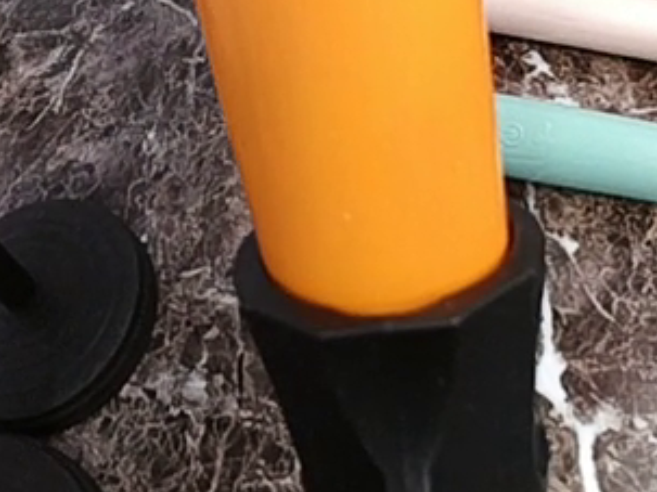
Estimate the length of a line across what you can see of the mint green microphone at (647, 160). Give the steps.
Actual size ≈ 3.1 cm
Edge pixels: (641, 201), (654, 124)
Size in pixels = √((654 - 641)² + (201 - 124)²) = 78 px
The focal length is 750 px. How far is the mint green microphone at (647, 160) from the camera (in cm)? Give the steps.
Depth = focal length × actual size / size in pixels = 750 × 3.1 / 78 = 29.8 cm
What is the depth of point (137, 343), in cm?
27.7
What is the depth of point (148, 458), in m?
0.258
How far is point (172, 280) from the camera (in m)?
0.299
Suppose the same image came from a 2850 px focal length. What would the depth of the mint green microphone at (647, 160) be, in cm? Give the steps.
Depth = focal length × actual size / size in pixels = 2850 × 3.1 / 78 = 113.3 cm
